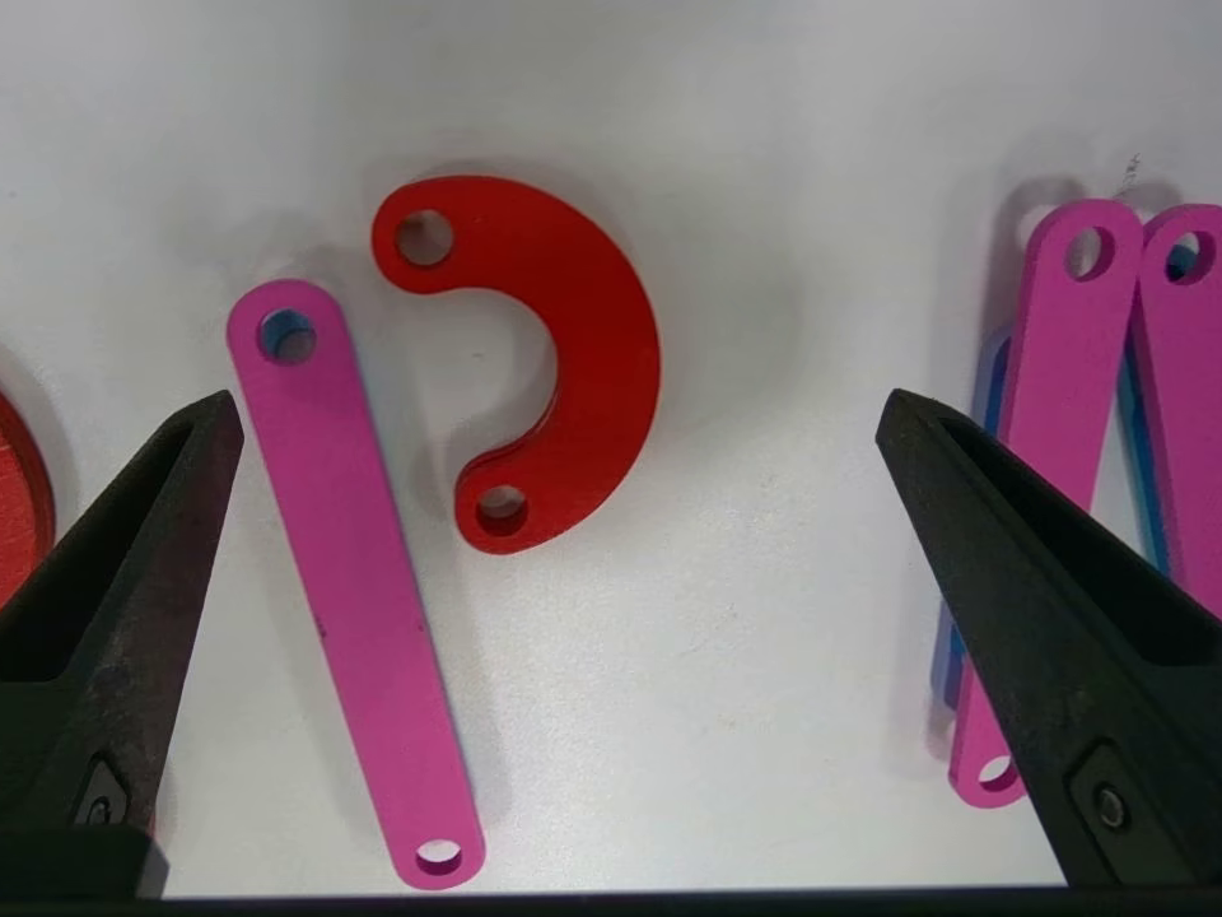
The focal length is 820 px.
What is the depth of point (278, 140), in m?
0.14
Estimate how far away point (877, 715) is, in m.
0.19
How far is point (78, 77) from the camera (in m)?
0.13
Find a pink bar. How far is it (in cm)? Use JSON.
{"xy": [353, 575], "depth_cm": 14.9}
